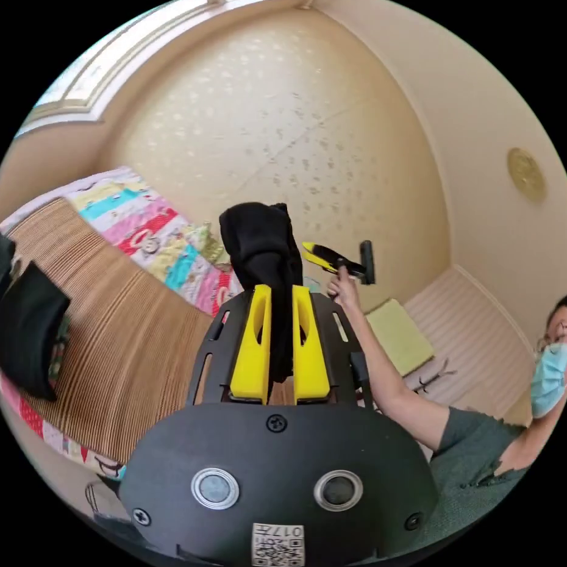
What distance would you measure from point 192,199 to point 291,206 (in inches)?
33.39

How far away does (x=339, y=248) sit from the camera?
5.572 ft

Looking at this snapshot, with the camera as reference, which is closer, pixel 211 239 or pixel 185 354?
pixel 185 354

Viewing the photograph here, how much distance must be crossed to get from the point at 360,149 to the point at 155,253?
171.7 cm

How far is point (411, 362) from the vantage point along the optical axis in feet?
5.205

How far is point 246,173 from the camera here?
119.6 cm

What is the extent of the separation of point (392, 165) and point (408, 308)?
2.082m

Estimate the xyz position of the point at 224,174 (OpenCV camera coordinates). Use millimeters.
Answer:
(-472, -870, 1175)

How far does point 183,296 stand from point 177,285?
0.077 metres

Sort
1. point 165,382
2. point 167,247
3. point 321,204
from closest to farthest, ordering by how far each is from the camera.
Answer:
point 165,382 < point 167,247 < point 321,204

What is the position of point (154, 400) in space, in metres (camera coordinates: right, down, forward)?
(-0.492, 0.437, 0.446)

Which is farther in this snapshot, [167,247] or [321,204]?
[321,204]

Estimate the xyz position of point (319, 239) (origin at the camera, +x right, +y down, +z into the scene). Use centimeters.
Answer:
(34.4, -42.9, 162.0)

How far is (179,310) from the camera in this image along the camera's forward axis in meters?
0.821

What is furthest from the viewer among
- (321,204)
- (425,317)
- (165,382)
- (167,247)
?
(425,317)

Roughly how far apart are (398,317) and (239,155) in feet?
8.534

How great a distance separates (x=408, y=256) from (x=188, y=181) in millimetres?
2543

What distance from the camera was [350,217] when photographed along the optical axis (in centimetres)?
151.6

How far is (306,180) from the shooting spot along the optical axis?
1276 millimetres

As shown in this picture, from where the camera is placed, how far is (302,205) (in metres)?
1.407

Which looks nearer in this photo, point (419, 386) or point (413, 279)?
point (419, 386)

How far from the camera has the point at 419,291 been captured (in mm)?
2292

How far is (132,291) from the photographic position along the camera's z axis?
62.4cm
